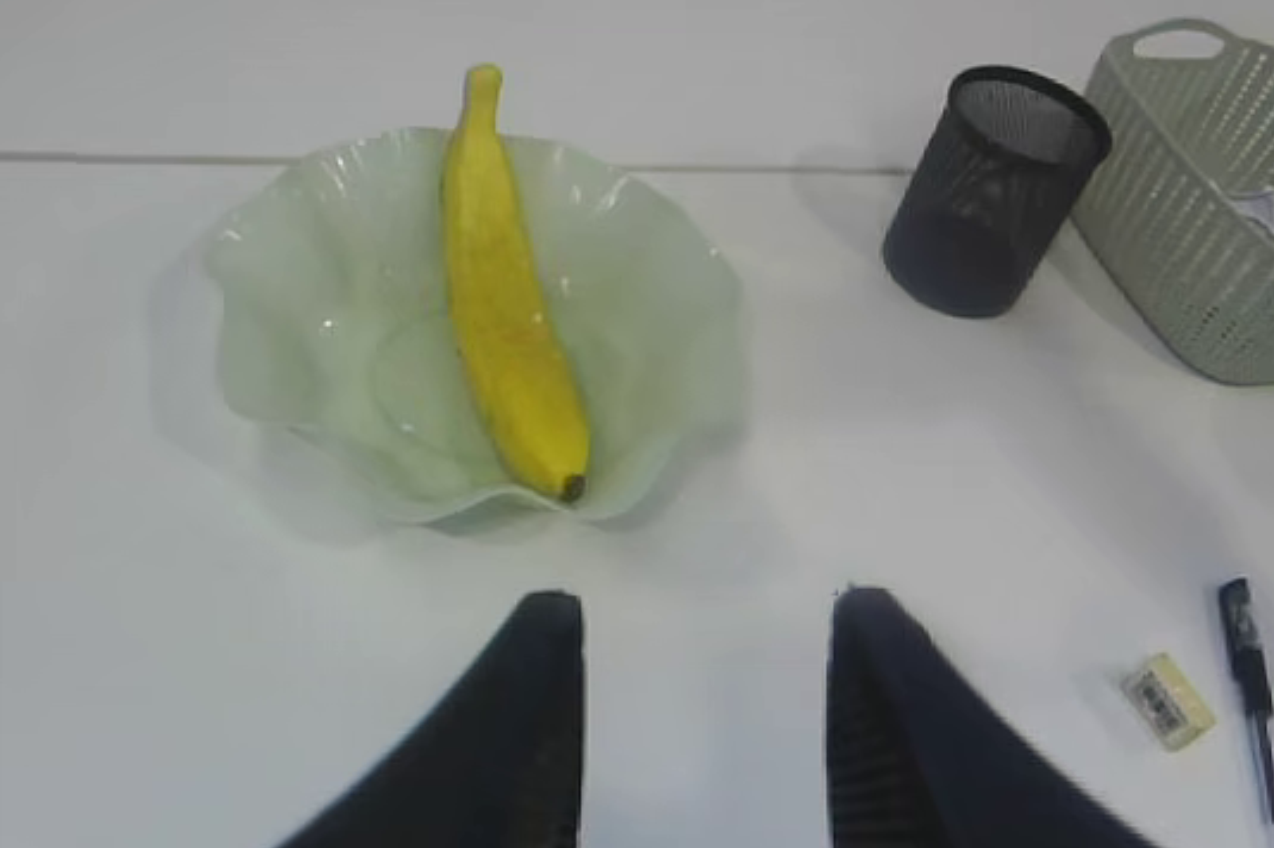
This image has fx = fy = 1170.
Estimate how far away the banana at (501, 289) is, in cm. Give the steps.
Real size ≈ 3.8 cm
Edge pixels: (452, 302), (537, 280)
Size in pixels = √((537 - 452)² + (302 - 280)²) = 88 px
Distance = focal length × real size / size in pixels = 1170 × 3.8 / 88 = 50.5 cm
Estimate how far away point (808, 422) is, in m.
0.537
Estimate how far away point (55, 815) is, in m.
0.358
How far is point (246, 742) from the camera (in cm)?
38.6
